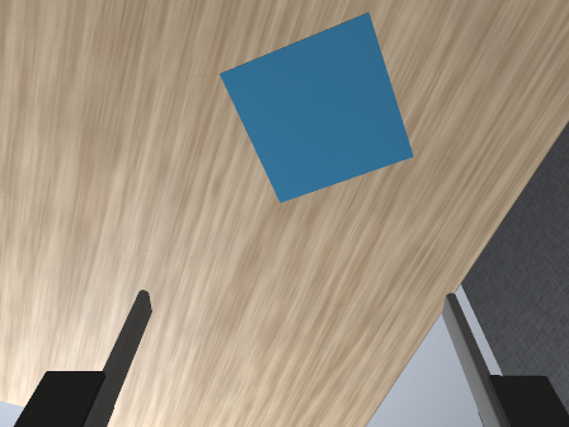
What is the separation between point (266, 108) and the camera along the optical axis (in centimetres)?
32.4

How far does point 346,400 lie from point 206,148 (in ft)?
0.94

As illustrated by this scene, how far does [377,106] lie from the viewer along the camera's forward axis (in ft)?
1.05

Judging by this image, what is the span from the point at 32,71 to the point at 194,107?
0.11 metres

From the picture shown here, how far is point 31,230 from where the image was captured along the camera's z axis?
38.6 cm

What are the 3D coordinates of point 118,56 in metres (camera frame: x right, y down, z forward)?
(-0.111, -0.105, 0.314)

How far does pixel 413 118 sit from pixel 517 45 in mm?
80

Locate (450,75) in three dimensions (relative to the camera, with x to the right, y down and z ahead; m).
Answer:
(0.112, -0.093, 0.309)

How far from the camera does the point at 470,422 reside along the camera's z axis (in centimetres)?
143.7

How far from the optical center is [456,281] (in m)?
0.39

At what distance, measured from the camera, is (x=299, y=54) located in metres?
0.30

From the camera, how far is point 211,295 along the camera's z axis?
16.15 inches

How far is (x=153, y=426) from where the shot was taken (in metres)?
0.50

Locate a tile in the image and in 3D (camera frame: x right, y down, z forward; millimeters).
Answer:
(320, 109), at (25, -72, 323)
